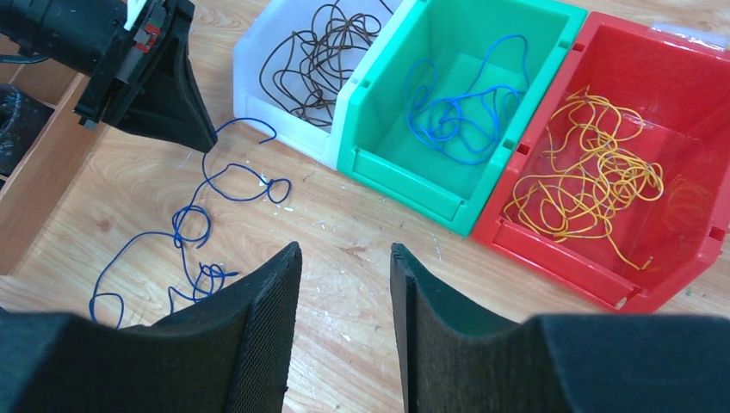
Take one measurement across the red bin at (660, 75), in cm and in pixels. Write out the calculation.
Real size: about 18.1 cm
Opposite edges: (572, 288), (698, 44)
Size in pixels = sqrt((698 - 572)^2 + (288 - 44)^2) = 275 px
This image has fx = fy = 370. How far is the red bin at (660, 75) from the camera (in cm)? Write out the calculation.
Depth = focal length * real size / size in pixels = 370 * 18.1 / 275 = 24.4 cm
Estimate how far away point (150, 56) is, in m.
0.24
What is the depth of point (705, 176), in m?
0.23
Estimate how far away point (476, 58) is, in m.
0.35
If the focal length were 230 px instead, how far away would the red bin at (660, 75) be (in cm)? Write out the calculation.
Depth = focal length * real size / size in pixels = 230 * 18.1 / 275 = 15.1 cm
